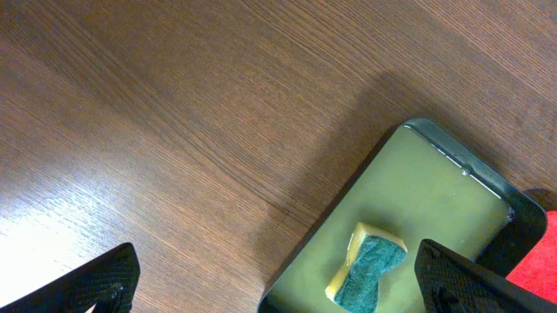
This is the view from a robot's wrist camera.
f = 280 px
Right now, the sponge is 233 millimeters from the gripper tips.
